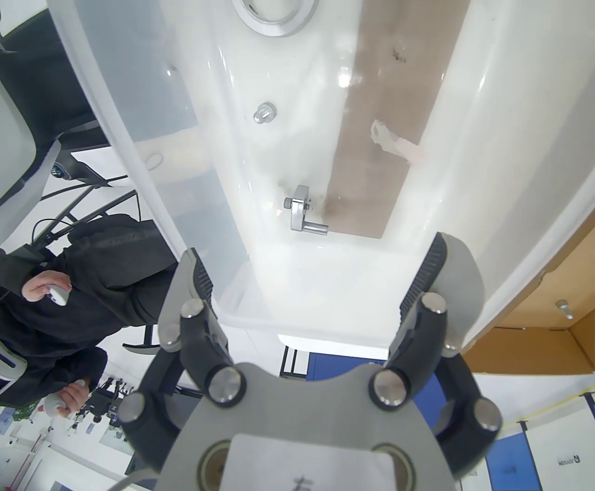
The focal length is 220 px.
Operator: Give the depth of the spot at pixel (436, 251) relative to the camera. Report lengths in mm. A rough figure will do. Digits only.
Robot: 96
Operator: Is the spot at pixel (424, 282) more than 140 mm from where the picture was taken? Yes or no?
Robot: No
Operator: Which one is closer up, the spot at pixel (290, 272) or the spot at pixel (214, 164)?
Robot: spot at pixel (214, 164)
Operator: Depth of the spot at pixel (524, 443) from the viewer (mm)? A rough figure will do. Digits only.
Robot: 2815
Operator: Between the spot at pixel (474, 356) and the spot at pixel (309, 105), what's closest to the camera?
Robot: spot at pixel (309, 105)
